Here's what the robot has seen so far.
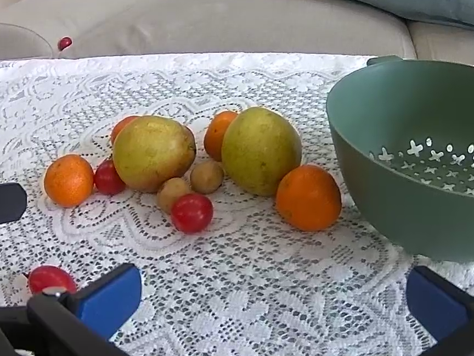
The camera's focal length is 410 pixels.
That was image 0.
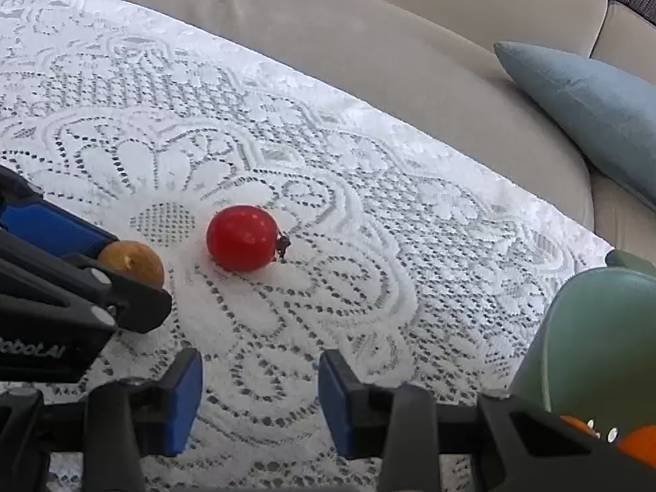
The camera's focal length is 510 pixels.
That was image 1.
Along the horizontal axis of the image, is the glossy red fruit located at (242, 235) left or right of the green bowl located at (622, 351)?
left

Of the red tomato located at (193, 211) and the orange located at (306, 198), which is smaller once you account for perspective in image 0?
red tomato

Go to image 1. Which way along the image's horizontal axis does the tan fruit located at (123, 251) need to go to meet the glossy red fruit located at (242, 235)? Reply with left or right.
right

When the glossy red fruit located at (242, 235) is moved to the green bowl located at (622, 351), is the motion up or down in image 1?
down

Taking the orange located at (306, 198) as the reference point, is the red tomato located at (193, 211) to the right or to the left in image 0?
left

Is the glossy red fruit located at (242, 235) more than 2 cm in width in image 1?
Yes.

